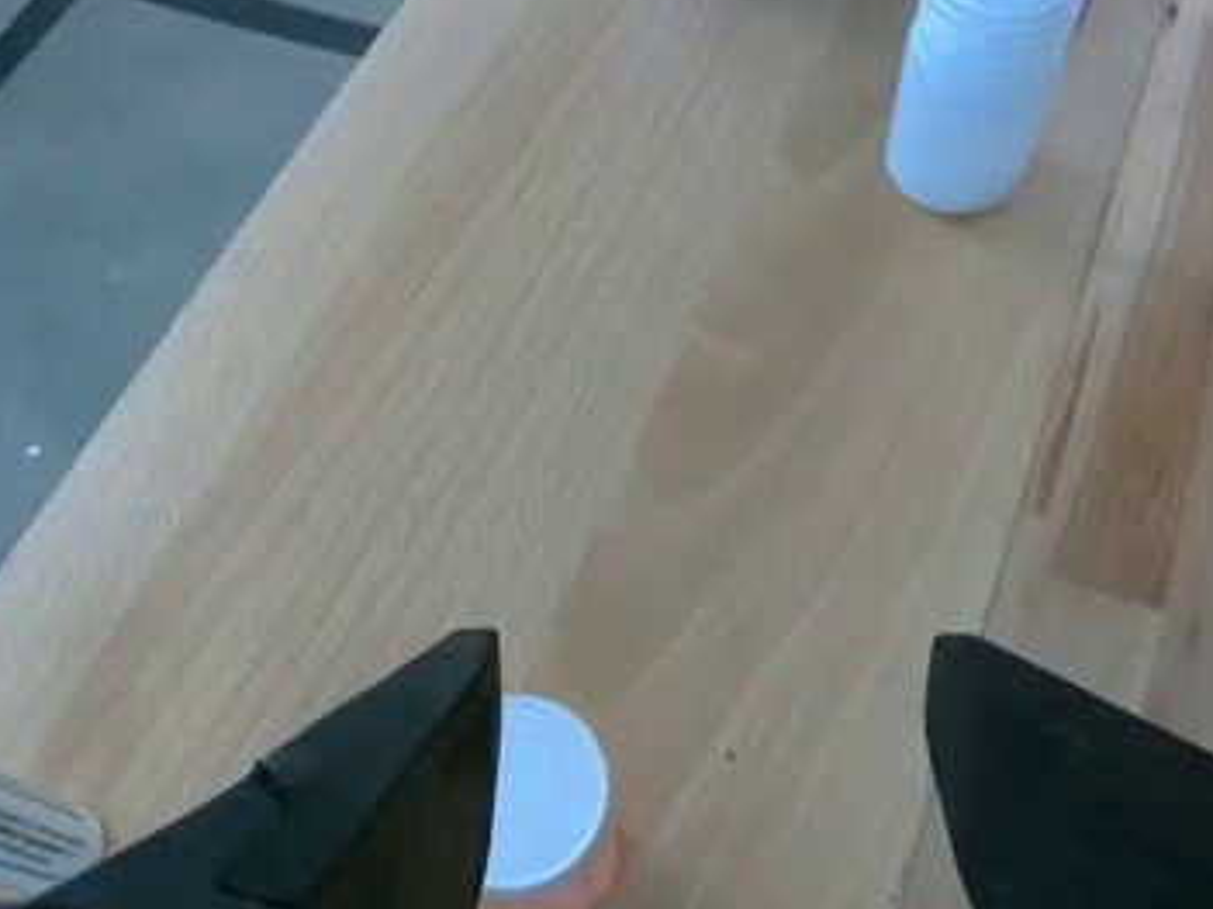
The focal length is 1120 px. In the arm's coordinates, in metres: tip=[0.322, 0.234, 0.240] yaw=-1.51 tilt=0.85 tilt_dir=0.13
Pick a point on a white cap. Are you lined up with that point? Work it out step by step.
White cap: at (551, 772)
Going straight down, the gripper lands at: (737, 880)
Gap right in the image ≈ -0.026 m
Gap up in the image ≈ 0.004 m
Image right, in the arm's axes = (cos(yaw), sin(yaw)) = (cos(-1.51), sin(-1.51)) = (0.061, -0.998)
Image up, in the arm's axes = (-sin(yaw), cos(yaw)) = (0.998, 0.061)
Move = gap right × image right + gap up × image up = -0.026 × (0.061, -0.998) + 0.004 × (0.998, 0.061) = (0.002, 0.026) m
New position = tip + move = (0.322, 0.234) + (0.002, 0.026) = (0.324, 0.260) m
Distance to move = √(0.002² + 0.026²) = 0.026 m
Lined up (within 0.02 m)? 0.026 ≥ 0.02, so no
